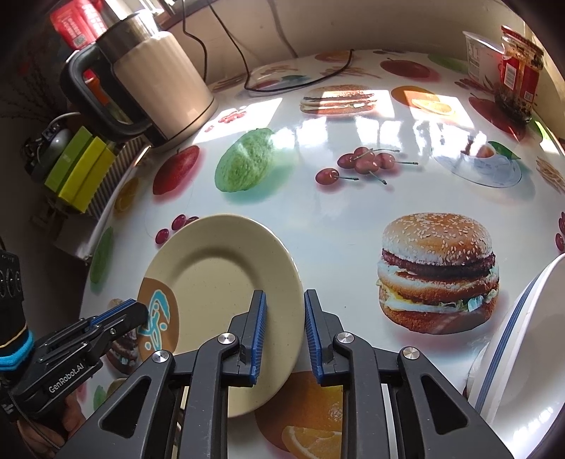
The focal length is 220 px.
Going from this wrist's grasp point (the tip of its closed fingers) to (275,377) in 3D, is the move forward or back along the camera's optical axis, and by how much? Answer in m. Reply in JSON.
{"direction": "back", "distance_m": 0.027}

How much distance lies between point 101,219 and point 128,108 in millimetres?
227

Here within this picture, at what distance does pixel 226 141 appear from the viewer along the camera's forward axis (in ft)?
0.790

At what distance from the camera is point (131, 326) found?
0.130 m

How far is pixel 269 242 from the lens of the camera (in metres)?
0.137

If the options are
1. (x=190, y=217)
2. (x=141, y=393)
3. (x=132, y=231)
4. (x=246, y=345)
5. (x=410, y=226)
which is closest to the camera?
(x=141, y=393)

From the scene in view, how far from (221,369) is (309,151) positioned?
0.182 metres

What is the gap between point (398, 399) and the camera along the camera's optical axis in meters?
0.053

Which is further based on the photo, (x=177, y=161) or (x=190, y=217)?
(x=177, y=161)

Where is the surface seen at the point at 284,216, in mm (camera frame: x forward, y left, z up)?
(166, -1, 18)

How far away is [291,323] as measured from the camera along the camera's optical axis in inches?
4.45

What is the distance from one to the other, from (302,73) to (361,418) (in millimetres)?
394

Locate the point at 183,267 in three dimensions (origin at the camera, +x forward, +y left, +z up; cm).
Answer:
(16.5, 8.1, -2.3)

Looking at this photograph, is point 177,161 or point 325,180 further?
point 177,161

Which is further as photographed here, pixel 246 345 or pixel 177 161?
pixel 177 161

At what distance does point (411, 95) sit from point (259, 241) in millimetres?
251

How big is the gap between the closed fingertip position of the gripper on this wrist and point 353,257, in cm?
5.2

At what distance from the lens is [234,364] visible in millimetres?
69

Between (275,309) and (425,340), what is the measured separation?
94mm

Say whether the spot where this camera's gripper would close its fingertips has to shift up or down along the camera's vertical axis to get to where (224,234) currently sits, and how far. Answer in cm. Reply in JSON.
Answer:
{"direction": "up", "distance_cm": 4.0}

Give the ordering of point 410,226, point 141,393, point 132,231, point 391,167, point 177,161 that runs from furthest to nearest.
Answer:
1. point 177,161
2. point 132,231
3. point 391,167
4. point 410,226
5. point 141,393

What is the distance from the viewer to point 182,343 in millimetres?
140

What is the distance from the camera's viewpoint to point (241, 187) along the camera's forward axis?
195 millimetres

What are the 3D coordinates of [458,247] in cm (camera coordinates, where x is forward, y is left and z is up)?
(11.2, -11.9, -0.5)

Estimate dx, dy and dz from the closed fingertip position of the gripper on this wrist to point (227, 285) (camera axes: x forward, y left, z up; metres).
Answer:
(0.018, 0.040, 0.004)

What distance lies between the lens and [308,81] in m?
0.256

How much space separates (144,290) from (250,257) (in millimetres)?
106
